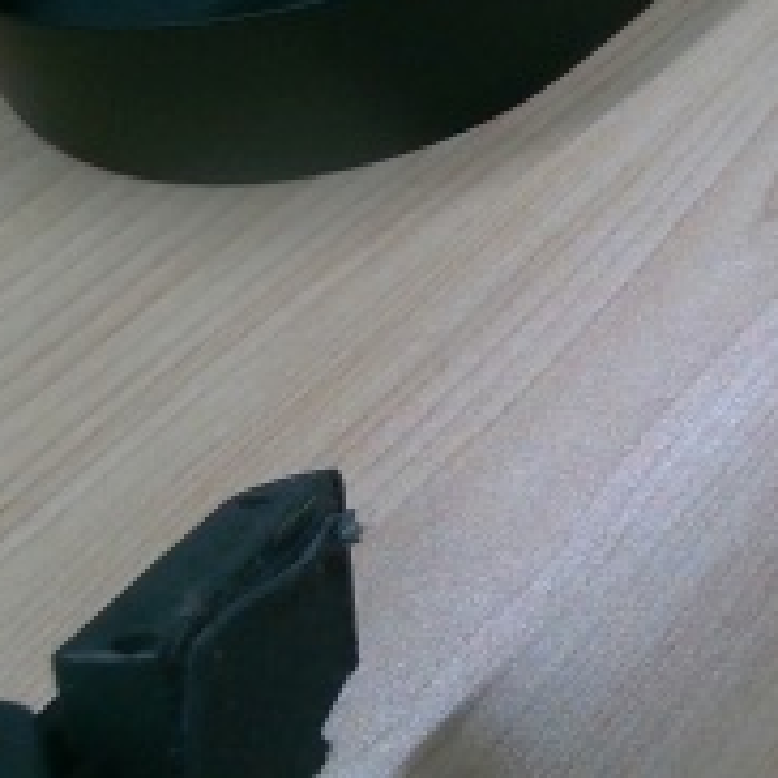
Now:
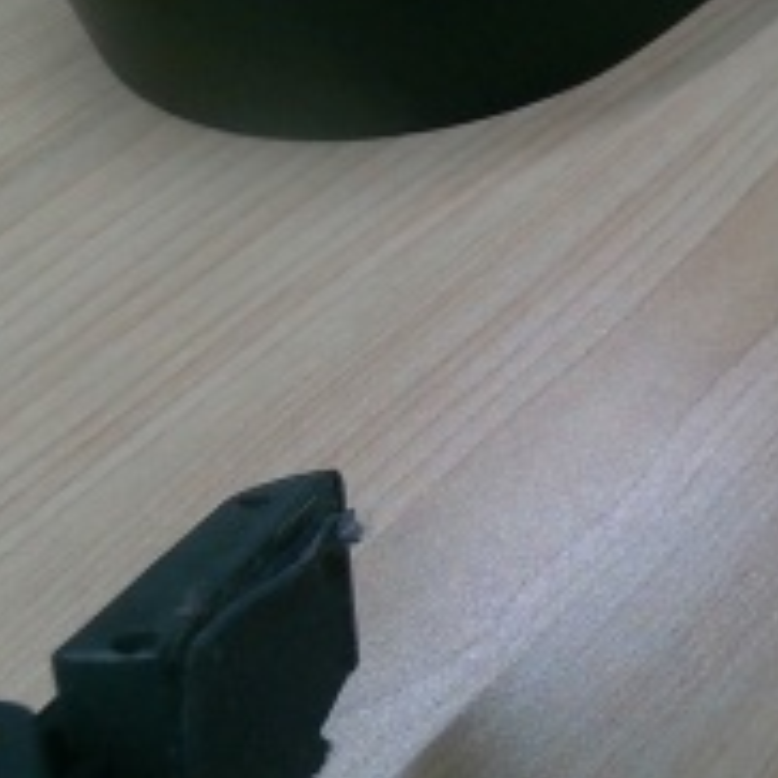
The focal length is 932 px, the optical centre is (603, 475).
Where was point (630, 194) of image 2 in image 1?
[554, 231]
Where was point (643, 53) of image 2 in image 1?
[569, 77]
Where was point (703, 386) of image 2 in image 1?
[629, 439]
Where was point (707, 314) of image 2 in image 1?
[634, 359]
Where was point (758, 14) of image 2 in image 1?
[688, 31]
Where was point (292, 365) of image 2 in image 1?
[202, 430]
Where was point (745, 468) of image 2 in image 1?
[674, 527]
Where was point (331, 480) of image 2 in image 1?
on the gripper
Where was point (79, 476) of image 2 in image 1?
out of view
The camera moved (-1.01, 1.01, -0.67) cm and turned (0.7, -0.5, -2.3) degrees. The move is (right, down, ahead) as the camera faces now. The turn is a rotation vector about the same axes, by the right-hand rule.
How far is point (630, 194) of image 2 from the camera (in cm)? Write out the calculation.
Match in image 1: (554, 231)
Lens distortion: small
Without the rotation = (554, 231) rotated by (-0.7, 0.5, 2.3) degrees = (572, 242)
Disparity in x = 572 − 630 = -58 px
Pixels from centre = 572 − 603 = -31 px
Depth = (focal length × move right − pixels from centre × move ahead) ÷ disparity = (932 × (-1.01) − (-31) × (-0.67)) ÷ (-58) = (-941.32 − 20.77) ÷ (-58) = -962.09 ÷ (-58) = 16.6 cm
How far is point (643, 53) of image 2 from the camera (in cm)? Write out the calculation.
Match in image 1: (569, 77)
Lens distortion: small
Without the rotation = (569, 77) rotated by (-0.7, 0.5, 2.3) degrees = (593, 90)
Disparity in x = 593 − 643 = -50 px
Pixels from centre = 593 − 603 = -10 px
Depth = (focal length × move right − pixels from centre × move ahead) ÷ disparity = (932 × (-1.01) − (-10) × (-0.67)) ÷ (-50) = (-941.32 − 6.7) ÷ (-50) = -948.02 ÷ (-50) = 19.0 cm
